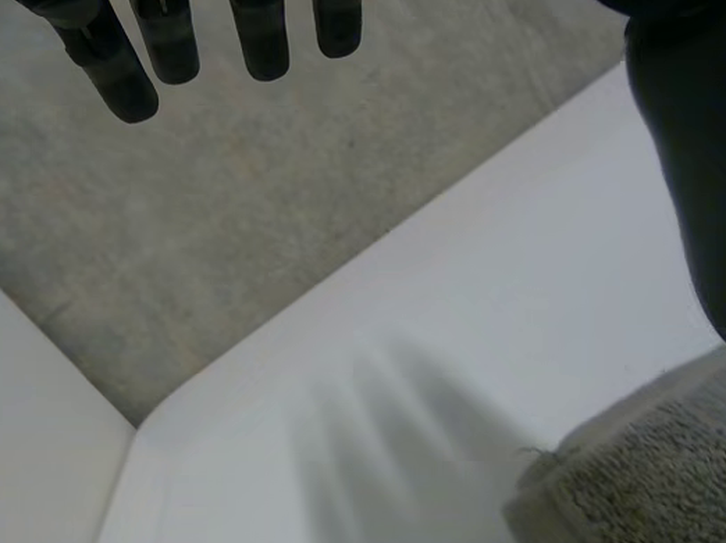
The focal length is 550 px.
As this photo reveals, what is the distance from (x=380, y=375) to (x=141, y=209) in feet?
1.032

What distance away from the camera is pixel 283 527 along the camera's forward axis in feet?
0.927

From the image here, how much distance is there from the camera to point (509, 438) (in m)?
0.242

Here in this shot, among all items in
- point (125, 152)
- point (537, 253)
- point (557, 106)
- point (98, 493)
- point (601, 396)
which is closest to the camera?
point (601, 396)

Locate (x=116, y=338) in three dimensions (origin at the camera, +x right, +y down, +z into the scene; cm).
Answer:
(-24.9, 6.8, 54.6)

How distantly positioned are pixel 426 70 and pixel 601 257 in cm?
32.2

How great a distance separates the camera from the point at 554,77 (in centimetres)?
59.4

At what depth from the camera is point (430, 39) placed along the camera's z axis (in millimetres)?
555

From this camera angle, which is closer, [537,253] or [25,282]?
[537,253]

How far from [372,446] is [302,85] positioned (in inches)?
14.72

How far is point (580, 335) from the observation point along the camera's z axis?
0.893 ft

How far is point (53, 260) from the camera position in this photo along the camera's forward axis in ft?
1.698

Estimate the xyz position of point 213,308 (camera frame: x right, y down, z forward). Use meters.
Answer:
(-0.155, 0.039, 0.564)

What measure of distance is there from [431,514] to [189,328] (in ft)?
1.289

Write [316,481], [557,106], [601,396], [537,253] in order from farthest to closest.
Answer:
[557,106] → [537,253] → [316,481] → [601,396]

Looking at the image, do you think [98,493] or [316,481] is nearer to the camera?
[316,481]

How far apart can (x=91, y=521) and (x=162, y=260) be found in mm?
243

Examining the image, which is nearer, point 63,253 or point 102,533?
point 102,533

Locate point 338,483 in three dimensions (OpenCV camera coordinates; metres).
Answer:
(-0.013, 0.111, 0.286)

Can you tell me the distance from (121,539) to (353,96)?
1.418ft

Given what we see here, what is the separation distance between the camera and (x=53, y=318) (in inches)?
20.82

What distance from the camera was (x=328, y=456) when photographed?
31.1 cm

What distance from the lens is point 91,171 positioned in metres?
0.508
